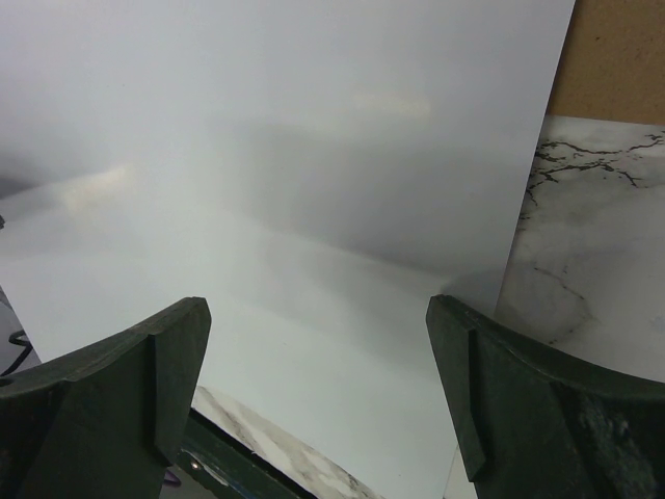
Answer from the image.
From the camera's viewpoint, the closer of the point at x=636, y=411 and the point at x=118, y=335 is the point at x=636, y=411.
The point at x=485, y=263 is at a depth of 5.3 in.
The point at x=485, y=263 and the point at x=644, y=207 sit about 1.8 in from each other.
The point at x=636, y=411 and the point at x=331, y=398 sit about 7.4 in from each other.
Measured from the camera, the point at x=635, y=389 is 2.5 in away.
